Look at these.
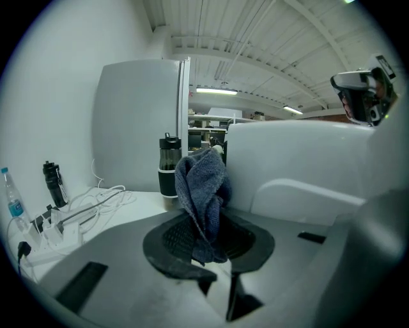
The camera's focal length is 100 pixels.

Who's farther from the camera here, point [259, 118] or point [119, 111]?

point [259, 118]

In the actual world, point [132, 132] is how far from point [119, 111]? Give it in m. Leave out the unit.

0.138

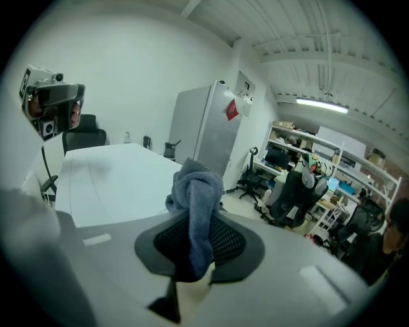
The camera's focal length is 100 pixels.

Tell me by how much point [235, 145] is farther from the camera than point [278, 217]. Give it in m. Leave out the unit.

0.663

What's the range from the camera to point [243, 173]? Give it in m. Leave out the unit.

2.252

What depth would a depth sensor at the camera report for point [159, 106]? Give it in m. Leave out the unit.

0.954

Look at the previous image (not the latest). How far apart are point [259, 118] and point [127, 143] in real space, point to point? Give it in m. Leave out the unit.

3.925

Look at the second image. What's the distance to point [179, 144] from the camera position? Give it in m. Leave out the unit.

0.918

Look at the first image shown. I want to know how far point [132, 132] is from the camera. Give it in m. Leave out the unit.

0.418

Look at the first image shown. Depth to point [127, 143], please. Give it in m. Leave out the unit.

0.418

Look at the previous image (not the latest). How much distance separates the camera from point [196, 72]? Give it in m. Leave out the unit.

2.068

